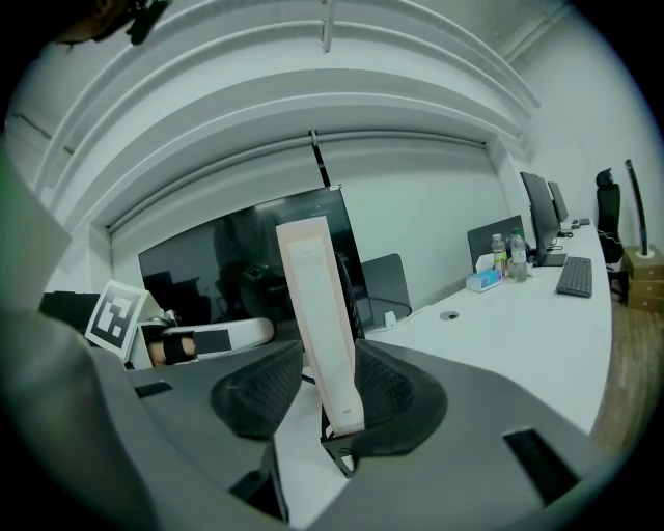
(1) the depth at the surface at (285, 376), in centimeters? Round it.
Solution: 8 cm
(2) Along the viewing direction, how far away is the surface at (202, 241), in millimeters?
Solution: 322 mm
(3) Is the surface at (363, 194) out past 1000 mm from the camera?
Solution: no
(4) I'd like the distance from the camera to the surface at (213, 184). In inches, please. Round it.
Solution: 29 in
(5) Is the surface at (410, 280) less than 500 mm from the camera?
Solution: no
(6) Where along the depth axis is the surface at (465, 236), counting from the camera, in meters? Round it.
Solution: 0.89 m
